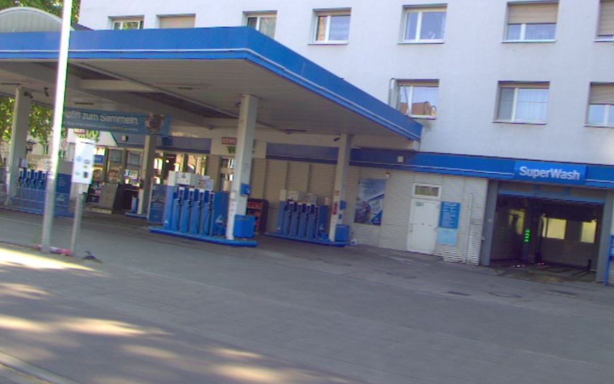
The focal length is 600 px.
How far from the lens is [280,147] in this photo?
26.2m

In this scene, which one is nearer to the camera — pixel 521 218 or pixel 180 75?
pixel 180 75

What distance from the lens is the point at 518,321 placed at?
9.75 m

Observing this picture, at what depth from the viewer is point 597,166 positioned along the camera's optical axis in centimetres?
1953

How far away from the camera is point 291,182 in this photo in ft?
85.1

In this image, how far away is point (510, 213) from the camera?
1046 inches

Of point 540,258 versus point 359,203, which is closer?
point 359,203

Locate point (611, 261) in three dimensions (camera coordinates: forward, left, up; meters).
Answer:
(18.98, -10.07, -2.19)

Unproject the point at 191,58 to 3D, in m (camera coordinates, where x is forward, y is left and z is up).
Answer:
(14.44, 2.61, 2.93)

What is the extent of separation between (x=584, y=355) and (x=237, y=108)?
625 inches

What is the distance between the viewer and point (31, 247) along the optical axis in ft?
37.5

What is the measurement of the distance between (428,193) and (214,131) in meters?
10.5

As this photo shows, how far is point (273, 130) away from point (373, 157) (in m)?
4.87

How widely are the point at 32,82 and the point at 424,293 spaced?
16.2 m

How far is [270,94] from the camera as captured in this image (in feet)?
58.5

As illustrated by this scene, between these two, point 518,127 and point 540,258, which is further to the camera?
point 540,258

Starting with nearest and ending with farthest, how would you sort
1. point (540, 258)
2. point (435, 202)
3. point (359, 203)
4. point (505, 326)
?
point (505, 326), point (435, 202), point (359, 203), point (540, 258)

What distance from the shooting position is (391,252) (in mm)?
22549

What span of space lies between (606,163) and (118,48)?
15305mm

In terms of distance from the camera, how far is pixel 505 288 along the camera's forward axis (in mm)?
15359

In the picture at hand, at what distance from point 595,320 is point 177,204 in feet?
41.7

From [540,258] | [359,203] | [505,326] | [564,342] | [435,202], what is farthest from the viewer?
[540,258]

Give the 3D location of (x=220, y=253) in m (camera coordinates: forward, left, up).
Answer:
(15.85, 2.20, -1.53)
